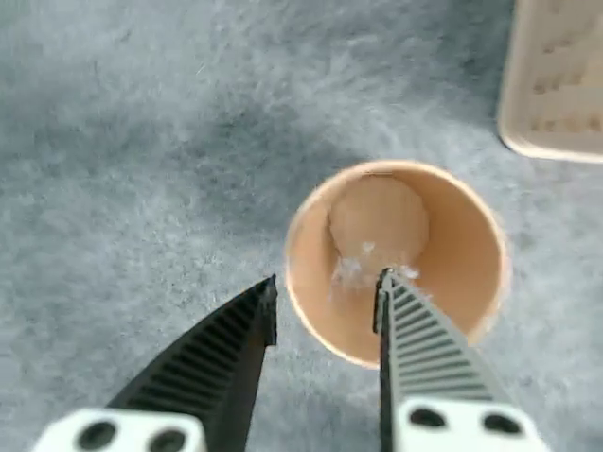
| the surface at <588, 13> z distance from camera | 5.8 inches. |
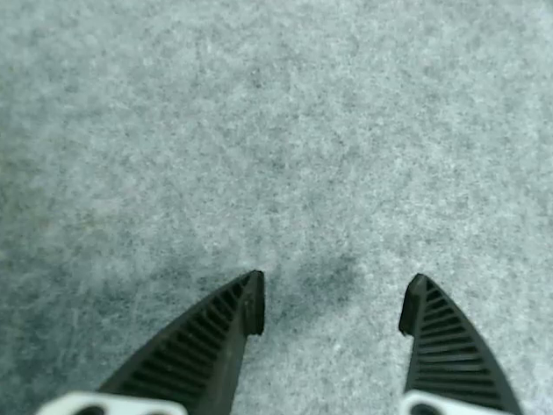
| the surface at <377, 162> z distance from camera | 6.1 inches. |
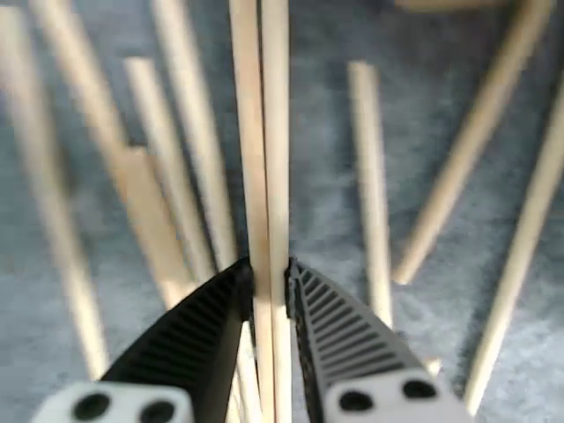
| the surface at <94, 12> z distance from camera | 3.7 inches. |
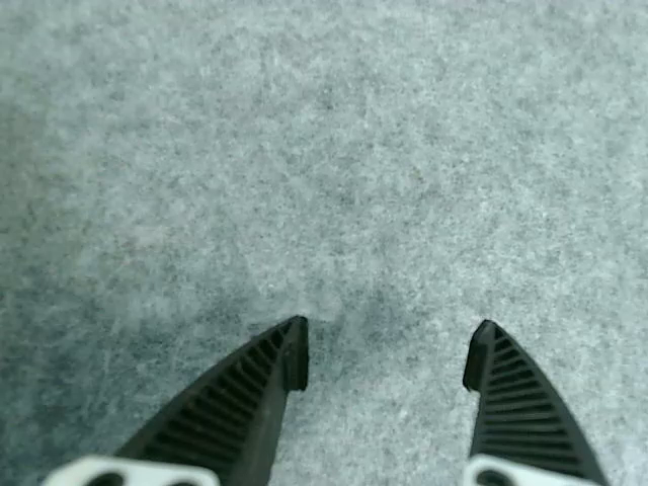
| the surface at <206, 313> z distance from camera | 5.3 inches. |
